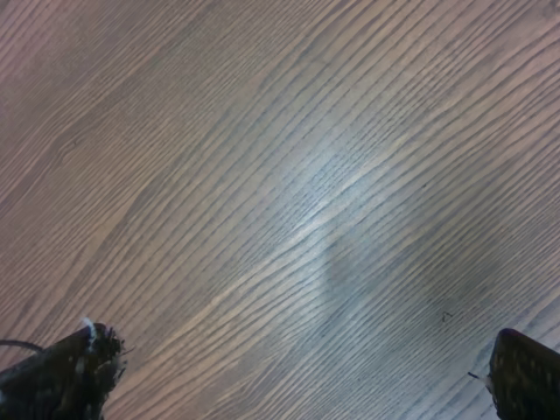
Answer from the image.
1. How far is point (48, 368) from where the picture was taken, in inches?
Its depth is about 3.0 in.
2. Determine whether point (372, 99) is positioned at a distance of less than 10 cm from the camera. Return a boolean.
false
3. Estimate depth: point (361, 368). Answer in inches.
11.8 in from the camera.
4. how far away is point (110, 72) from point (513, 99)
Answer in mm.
Best guess: 357 mm.
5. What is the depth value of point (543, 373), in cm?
Somewhere near 7.1 cm.
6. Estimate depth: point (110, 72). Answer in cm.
About 37.1 cm from the camera.
